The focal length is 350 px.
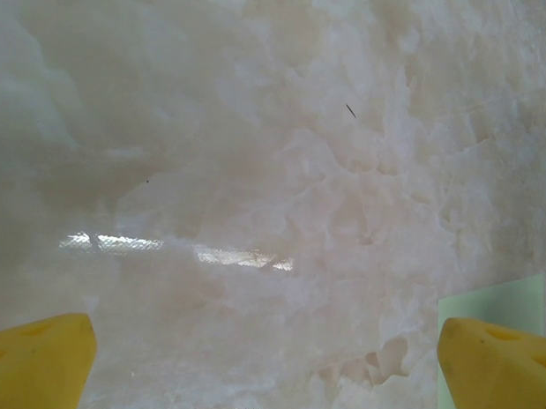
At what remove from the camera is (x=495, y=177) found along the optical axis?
296 mm

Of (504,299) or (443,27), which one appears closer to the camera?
(443,27)

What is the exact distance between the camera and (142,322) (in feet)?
0.430

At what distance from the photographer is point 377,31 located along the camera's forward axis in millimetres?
211

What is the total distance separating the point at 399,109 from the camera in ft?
0.727

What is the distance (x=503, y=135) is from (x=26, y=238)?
349 mm

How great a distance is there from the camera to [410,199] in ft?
0.745

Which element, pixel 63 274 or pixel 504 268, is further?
pixel 504 268

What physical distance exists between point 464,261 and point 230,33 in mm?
232

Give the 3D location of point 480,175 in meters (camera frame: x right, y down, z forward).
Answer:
(0.166, -0.023, 0.280)

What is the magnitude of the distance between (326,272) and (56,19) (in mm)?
159

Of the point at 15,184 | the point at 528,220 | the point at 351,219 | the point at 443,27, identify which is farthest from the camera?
the point at 528,220

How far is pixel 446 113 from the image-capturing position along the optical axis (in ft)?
0.831

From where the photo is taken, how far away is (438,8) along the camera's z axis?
0.249 meters

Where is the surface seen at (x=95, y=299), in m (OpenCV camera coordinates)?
(-0.064, 0.034, 0.122)

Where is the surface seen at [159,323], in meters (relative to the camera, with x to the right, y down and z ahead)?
(-0.045, 0.047, 0.135)

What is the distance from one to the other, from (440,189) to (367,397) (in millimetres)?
146

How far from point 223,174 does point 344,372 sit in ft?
0.426

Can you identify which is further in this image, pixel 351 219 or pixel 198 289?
pixel 351 219

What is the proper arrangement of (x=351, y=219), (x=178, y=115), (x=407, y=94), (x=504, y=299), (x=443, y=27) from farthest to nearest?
(x=504, y=299) > (x=443, y=27) > (x=407, y=94) > (x=351, y=219) > (x=178, y=115)

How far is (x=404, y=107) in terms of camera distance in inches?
8.85

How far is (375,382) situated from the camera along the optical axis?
20.7 cm

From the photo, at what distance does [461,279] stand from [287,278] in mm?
165
